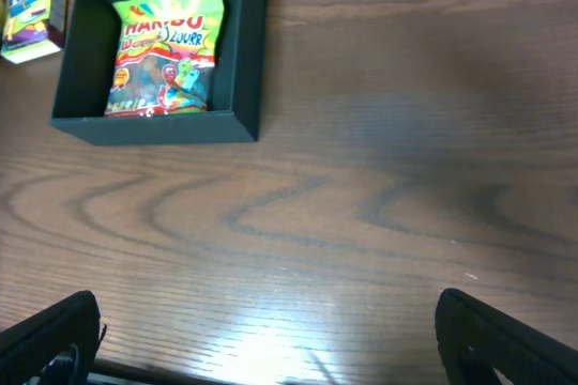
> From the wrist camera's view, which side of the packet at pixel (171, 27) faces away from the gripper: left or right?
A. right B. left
B. left
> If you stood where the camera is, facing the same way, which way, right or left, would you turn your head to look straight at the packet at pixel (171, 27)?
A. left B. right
A. left
